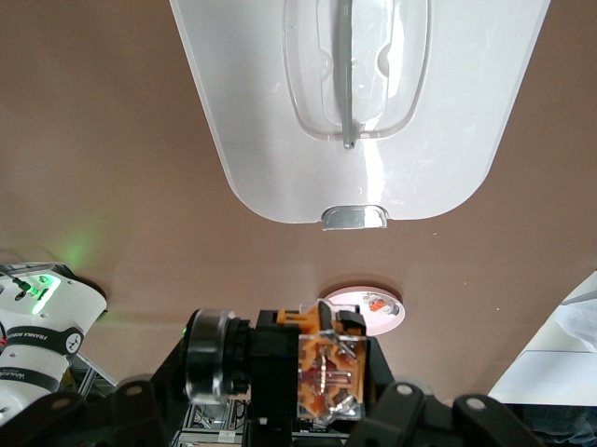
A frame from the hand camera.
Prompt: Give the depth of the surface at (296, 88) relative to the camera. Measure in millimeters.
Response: 266 millimeters.

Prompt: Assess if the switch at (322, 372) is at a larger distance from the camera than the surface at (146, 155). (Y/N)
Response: N

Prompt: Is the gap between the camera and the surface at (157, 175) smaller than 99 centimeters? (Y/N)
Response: Y

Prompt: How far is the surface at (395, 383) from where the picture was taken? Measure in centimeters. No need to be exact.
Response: Depth: 12 centimeters.

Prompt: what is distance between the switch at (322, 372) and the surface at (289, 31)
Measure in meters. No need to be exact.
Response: Estimated: 0.21 meters.

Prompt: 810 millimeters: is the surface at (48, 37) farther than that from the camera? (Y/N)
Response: N

